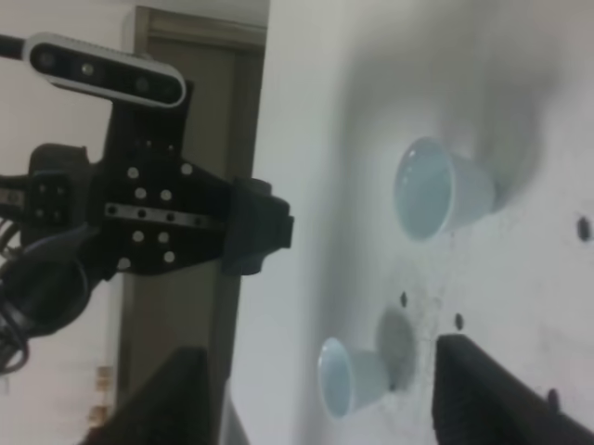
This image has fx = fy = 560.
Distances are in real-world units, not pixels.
- Tell me the distance between point x=385, y=263 and point x=190, y=404. A rough figure will do.
- Approximately 333 millimeters.
- how far away is point x=149, y=329 from point x=393, y=252
A rough figure will do.
- Approximately 1634 millimeters.
- closer one? point x=393, y=252 / point x=190, y=404
- Point x=190, y=404.
- Quick one: depth of point x=510, y=283? A rough figure will do.
- Approximately 299 millimeters.
